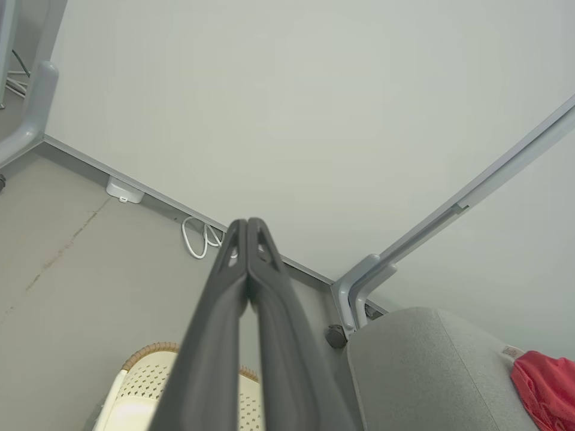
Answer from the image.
The z-distance from the camera to pixel x=344, y=333 is 898 mm.
Depth-wise, of pixel x=78, y=60 and pixel x=33, y=304, the nearer is pixel x=33, y=304.
The picture puts pixel x=132, y=378 at a depth of 416 mm.
Looking through the camera, pixel x=508, y=204 is about 846 mm away.
From the lens, pixel x=303, y=35 is about 564 mm away.
Along the camera's viewing axis, pixel x=274, y=100 is 633 mm out.
Pixel x=274, y=100 and pixel x=33, y=304 are 605 mm apart.
